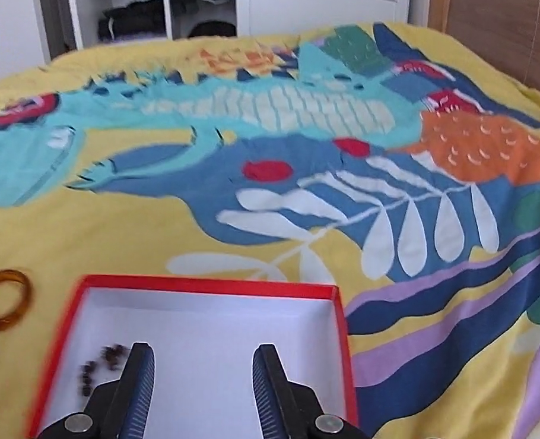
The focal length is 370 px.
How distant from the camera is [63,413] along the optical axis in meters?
0.202

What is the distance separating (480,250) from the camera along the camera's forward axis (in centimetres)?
35.4

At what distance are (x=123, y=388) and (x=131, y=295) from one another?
0.202 m

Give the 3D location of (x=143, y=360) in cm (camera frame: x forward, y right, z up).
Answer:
(10.0, -3.7, -4.2)

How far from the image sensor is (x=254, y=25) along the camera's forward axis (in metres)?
1.346

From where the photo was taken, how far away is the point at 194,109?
2.005 ft

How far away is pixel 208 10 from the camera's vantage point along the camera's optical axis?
1.709 meters

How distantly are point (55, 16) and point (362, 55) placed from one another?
1.582 meters

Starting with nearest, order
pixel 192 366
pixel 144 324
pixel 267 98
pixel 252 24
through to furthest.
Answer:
pixel 192 366, pixel 144 324, pixel 267 98, pixel 252 24

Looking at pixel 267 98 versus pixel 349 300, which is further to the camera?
pixel 267 98

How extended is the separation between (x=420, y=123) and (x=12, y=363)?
2.136 ft

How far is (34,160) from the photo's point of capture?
0.484 meters

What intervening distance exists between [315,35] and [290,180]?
77.4 cm

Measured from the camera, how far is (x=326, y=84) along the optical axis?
0.763m

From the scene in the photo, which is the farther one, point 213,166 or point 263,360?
point 213,166

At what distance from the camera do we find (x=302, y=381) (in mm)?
250

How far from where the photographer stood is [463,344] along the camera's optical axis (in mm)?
257

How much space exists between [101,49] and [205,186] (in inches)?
35.54

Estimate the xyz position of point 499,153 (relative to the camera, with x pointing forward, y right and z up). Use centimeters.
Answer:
(44.2, 32.9, 10.0)

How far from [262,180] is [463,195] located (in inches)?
10.24

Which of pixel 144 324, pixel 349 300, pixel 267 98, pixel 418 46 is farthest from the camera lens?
pixel 418 46

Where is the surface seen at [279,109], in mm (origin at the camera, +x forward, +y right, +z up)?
(609, 20, 187)
